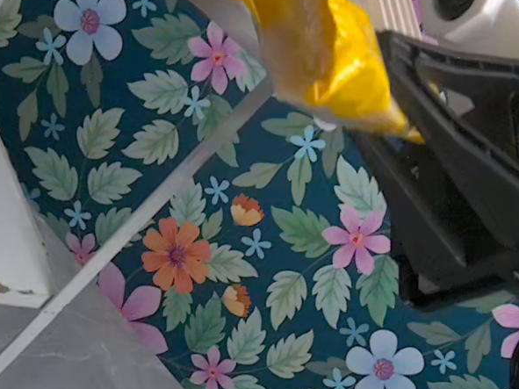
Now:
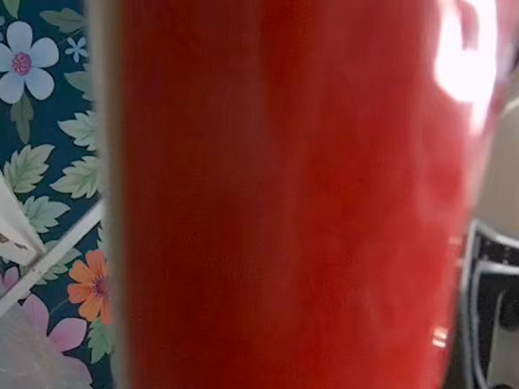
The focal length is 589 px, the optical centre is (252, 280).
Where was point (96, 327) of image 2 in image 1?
[170, 295]
